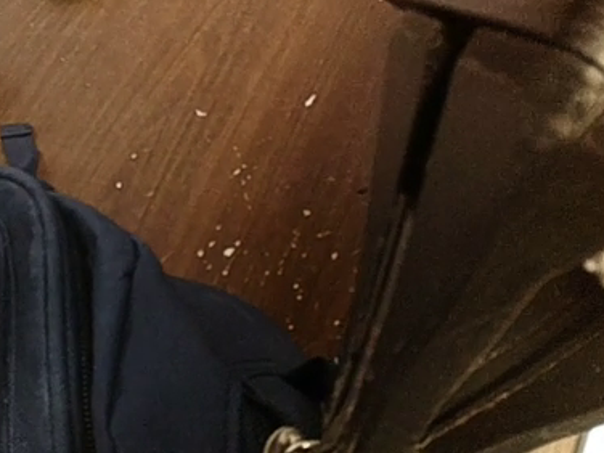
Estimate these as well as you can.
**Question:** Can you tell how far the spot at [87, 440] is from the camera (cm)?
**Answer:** 10.7 cm.

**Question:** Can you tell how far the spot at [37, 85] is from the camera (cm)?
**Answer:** 38.9 cm.

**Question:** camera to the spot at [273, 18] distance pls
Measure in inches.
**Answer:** 14.2 in.

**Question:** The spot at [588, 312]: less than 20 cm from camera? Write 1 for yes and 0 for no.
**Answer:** 1

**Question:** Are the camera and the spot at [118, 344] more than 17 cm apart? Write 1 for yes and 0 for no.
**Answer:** 0

